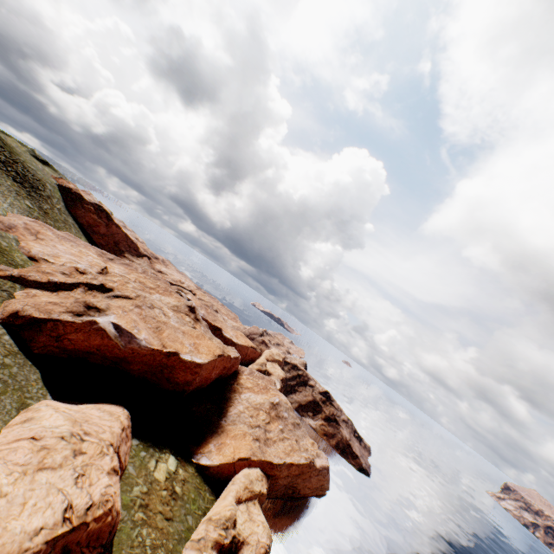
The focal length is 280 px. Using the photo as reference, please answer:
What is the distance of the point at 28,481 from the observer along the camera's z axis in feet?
54.9

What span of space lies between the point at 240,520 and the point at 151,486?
10.2 m

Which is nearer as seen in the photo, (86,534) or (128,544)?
(86,534)

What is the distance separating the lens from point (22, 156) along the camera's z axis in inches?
2208

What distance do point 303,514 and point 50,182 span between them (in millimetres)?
79142

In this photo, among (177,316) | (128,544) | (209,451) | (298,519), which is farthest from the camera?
(177,316)

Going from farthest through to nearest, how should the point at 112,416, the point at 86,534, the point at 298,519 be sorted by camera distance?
1. the point at 298,519
2. the point at 112,416
3. the point at 86,534

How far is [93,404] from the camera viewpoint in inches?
1082

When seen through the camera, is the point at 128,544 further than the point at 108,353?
No

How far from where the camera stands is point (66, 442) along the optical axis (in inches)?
787

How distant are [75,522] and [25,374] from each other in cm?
1473

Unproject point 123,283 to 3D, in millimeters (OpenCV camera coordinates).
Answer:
(-24528, 1036, 44219)

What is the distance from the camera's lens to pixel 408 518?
63.7 metres

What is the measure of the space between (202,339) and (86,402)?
20186 mm

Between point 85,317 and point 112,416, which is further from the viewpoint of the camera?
point 85,317

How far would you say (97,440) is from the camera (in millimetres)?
22297

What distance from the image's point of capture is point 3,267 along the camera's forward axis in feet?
102

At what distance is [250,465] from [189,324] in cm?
2716

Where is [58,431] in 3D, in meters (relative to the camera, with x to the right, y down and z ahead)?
(-16.06, 11.36, 20.36)

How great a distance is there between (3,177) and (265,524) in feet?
212

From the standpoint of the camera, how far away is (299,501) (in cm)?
4438

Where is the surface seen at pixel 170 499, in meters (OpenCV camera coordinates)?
(-10.75, 22.32, 27.84)

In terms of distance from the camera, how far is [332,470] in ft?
201
